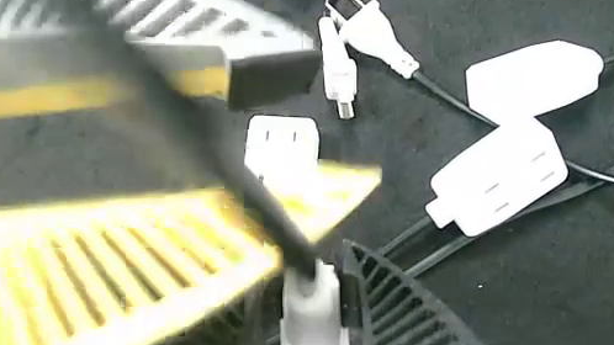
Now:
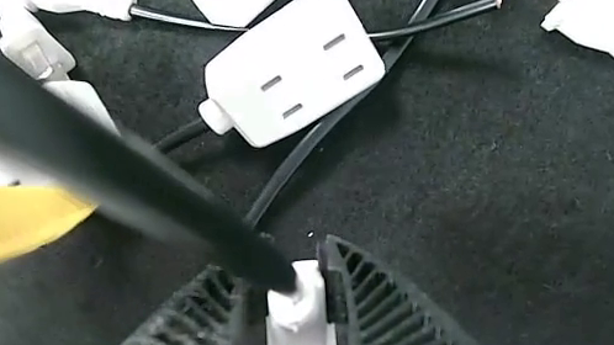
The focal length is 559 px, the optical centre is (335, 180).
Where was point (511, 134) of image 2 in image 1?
out of view
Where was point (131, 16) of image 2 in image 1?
[411, 77]
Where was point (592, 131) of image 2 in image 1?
out of view
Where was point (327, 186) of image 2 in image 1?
[505, 258]
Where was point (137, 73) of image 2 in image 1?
[398, 116]
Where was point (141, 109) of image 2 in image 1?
[391, 142]
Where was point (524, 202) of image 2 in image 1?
out of view
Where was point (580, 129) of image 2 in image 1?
out of view
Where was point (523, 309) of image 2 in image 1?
out of view
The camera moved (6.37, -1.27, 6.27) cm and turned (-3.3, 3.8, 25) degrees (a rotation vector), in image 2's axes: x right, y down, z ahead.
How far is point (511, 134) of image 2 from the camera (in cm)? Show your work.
Match in image 1: out of view, so can't triangulate
Estimated depth ≈ 17.6 cm
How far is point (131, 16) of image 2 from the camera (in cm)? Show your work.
Match in image 1: (411, 77)
Lens distortion: small
Without the rotation = (411, 77) rotated by (3.3, -3.8, -25) degrees = (318, 30)
Shift in x = 318 - 131 = 187 px
Pixels from centre = 318 - 335 = -17 px
Depth = (focal length · move right - pixels from centre · move ahead) / shift = (559 · 6.37 - (-17) · 6.27) / 187 = (3560.83 - (-106.59)) / 187 = 3667.42 / 187 = 19.6 cm
